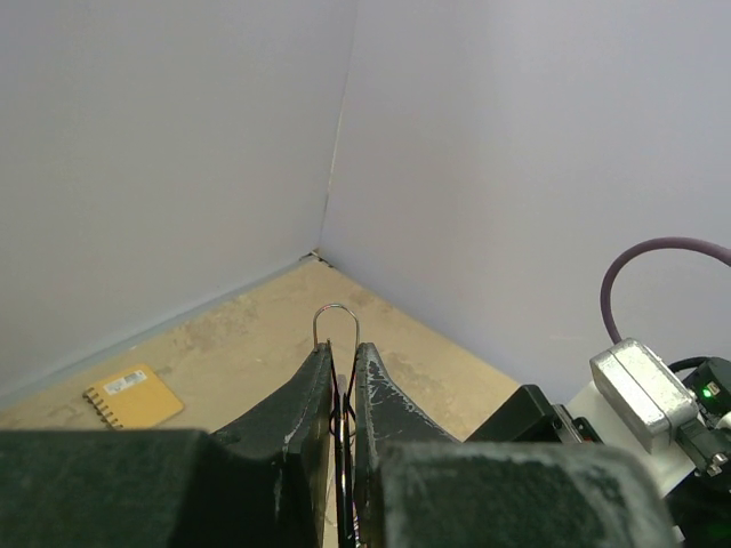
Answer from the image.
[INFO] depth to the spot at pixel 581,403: 0.253 m.
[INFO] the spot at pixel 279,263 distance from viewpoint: 0.918 m.
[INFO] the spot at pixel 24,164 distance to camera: 0.474 m.
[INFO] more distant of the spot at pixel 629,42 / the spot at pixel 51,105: The spot at pixel 629,42.
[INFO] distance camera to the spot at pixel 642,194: 0.597 m.
